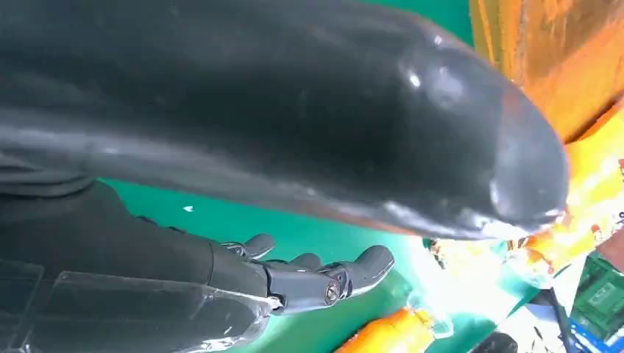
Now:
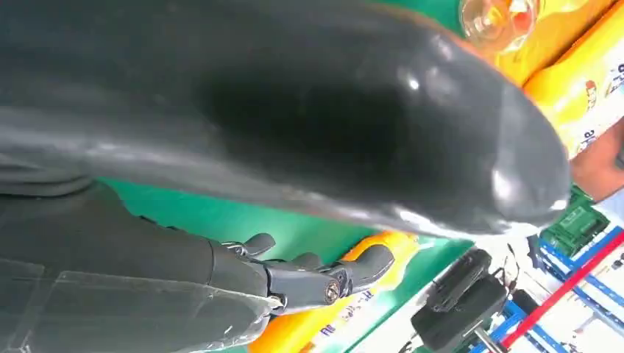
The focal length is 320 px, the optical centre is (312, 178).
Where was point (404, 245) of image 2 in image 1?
[417, 331]
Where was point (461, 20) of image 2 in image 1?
hidden
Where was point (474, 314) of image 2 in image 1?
out of view
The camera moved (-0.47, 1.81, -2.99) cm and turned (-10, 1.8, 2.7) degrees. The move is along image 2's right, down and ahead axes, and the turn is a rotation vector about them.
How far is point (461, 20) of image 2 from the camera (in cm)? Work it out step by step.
In image 1: hidden, so can't triangulate
Depth by eye ~ 30.2 cm
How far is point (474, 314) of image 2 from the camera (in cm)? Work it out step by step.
In image 1: out of view, so can't triangulate
Depth by eye ~ 81.2 cm
